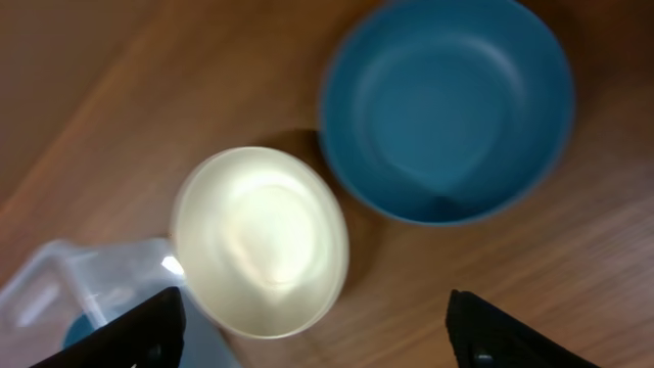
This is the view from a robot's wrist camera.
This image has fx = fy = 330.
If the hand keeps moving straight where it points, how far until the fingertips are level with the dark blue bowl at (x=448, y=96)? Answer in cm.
Approximately 25.8 cm
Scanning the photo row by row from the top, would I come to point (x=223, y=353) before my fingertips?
No
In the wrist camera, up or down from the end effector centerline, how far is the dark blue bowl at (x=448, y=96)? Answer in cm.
Up by 1.4 cm
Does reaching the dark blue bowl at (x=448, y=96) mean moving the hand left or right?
Right
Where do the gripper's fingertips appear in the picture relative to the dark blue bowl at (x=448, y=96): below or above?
Below
